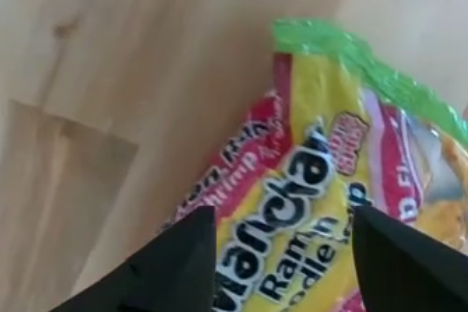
Operator: Robot self-check: advance 1.7 centimeters in gripper direction; still short of the green-yellow Maruchan packet at (352, 139)? Answer yes or no.
Robot: yes
Operator: Can you confirm the green-yellow Maruchan packet at (352, 139) lies to the right of the end effector? Answer yes or no.
Robot: yes
